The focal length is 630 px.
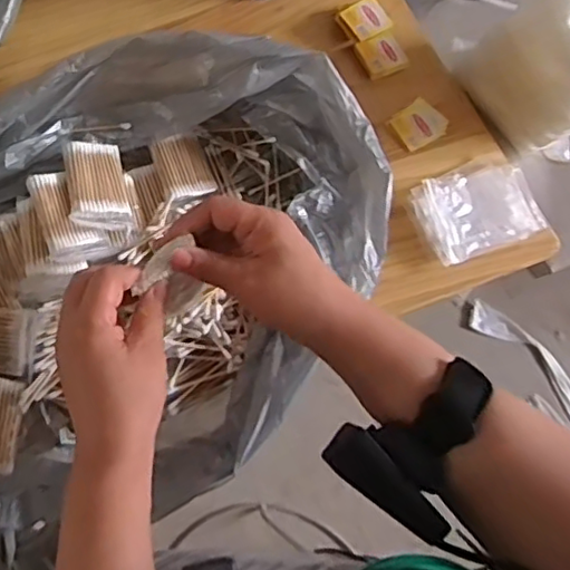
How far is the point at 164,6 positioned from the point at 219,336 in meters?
0.38

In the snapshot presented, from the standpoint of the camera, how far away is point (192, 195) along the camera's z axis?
587mm

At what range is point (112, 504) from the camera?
0.38m

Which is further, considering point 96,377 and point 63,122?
point 63,122

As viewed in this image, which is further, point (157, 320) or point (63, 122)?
point (63, 122)

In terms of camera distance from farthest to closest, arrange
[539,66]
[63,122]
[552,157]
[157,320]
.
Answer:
[552,157] > [539,66] > [63,122] > [157,320]

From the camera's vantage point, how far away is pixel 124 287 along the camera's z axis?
0.42 metres

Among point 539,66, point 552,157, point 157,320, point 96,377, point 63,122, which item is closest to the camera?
point 96,377

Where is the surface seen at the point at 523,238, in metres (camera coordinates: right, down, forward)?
(0.213, -0.054, 0.677)

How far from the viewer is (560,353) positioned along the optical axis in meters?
1.24

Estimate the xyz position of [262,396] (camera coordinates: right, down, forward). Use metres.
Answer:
(-0.025, 0.084, 0.556)

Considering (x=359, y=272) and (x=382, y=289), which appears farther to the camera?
(x=382, y=289)

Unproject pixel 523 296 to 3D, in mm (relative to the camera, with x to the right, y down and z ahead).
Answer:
(380, -1, 1238)

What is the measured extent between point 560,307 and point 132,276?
985mm

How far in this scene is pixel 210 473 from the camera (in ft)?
1.80

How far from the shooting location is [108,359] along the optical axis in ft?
1.29

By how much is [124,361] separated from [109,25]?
439 millimetres

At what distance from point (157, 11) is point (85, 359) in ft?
1.50

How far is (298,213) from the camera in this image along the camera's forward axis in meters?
0.58

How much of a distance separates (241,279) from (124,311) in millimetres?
81

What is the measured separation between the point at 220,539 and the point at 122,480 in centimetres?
69.6

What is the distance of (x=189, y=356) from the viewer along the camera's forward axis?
0.57 metres

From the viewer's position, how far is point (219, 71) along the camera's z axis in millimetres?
546
